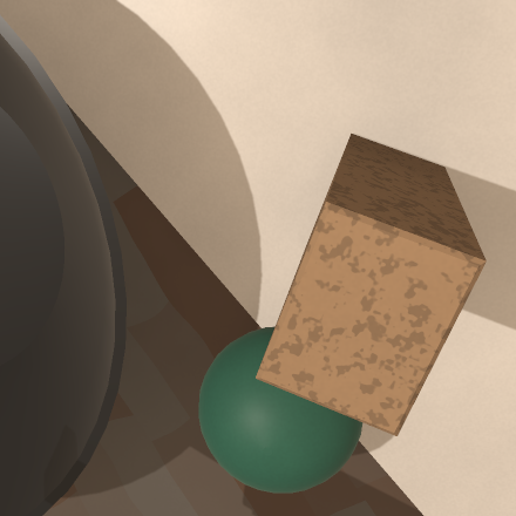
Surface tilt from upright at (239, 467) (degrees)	60°
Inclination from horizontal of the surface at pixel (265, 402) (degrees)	33°
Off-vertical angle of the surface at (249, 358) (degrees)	26°
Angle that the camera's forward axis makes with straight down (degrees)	19°
